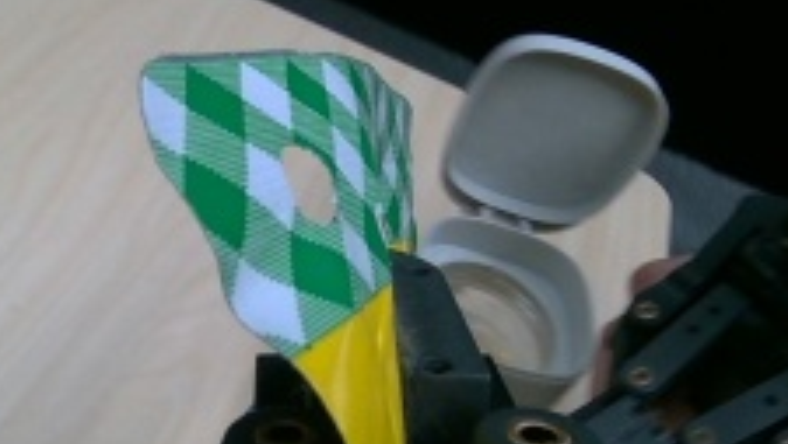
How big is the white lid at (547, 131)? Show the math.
Real size ≈ 7.6 cm
Edge pixels: (463, 101), (640, 166)
Size in pixels = √((640 − 463)² + (166 − 101)²) = 189 px
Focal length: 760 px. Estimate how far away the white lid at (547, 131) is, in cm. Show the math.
Depth = focal length × real size / size in pixels = 760 × 7.6 / 189 = 30.6 cm
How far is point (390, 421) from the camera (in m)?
0.075
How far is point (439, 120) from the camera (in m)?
0.532
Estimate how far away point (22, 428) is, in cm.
32.0
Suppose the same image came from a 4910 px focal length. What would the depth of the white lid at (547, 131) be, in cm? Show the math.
Depth = focal length × real size / size in pixels = 4910 × 7.6 / 189 = 197.4 cm
